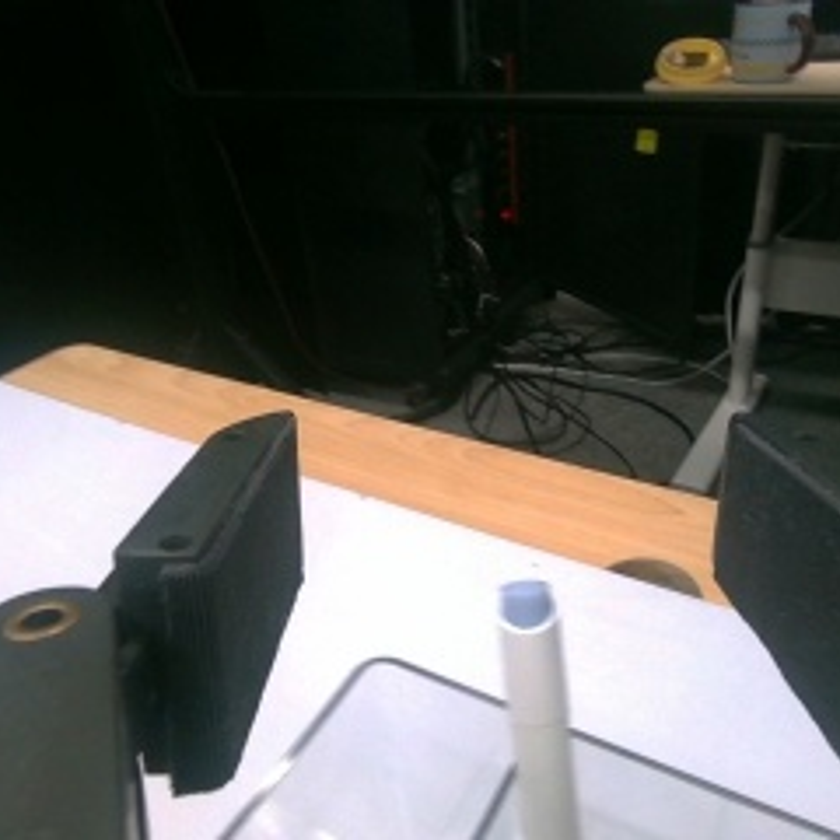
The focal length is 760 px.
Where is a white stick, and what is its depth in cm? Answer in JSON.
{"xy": [537, 719], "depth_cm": 15.5}
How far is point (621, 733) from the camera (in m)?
0.279
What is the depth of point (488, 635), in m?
0.324
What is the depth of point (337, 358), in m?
1.694
